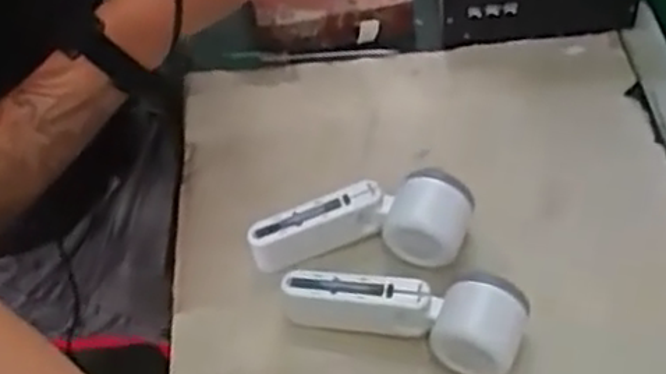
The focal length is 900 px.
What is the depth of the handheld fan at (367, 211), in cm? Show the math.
Edge pixels: (250, 226), (470, 222)
Physical size ≈ 16.6 cm
Size in the image = √((470 - 250)² + (226 - 222)²) = 220 px
Depth = focal length · physical size / size in the image = 900 · 16.6 / 220 = 67.9 cm
